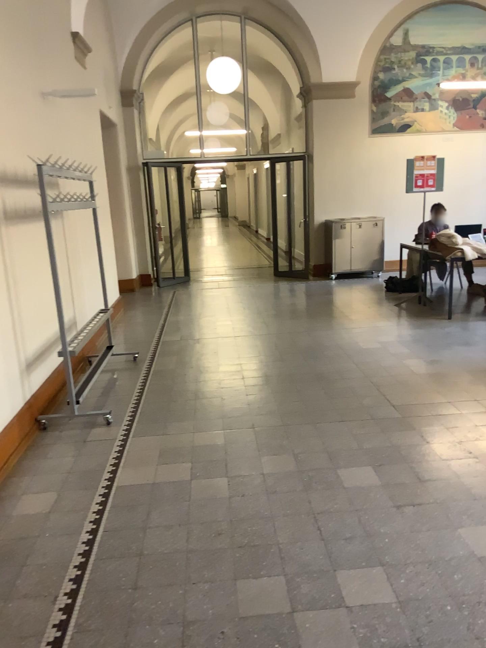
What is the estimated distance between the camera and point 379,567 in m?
2.17

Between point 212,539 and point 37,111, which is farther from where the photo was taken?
point 37,111

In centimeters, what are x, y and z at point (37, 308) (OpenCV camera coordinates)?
(-143, -6, 374)

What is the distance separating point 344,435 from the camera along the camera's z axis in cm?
336

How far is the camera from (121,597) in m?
2.08

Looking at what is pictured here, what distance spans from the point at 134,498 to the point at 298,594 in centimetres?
105

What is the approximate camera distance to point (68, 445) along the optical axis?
3.38 meters

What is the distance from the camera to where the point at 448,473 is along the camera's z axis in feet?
9.25

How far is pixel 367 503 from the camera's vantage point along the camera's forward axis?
2.61 metres

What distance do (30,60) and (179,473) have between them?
10.8 feet

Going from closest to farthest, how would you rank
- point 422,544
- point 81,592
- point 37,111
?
point 81,592 < point 422,544 < point 37,111

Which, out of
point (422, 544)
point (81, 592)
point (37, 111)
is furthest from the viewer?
point (37, 111)

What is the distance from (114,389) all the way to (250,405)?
3.83 ft

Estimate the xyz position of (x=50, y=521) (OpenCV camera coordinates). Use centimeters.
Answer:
(-93, 99, 259)

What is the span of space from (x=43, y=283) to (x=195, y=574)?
2.41 m

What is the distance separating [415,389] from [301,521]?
1.87m

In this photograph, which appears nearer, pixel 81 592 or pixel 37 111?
pixel 81 592

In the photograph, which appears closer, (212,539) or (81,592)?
(81,592)

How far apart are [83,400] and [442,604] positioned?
115 inches

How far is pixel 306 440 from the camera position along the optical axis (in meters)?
3.32

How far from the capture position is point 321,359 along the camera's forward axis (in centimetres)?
481

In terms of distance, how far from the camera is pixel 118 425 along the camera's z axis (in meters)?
3.67

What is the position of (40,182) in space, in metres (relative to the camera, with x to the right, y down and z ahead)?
(-1.19, -0.80, 3.17)
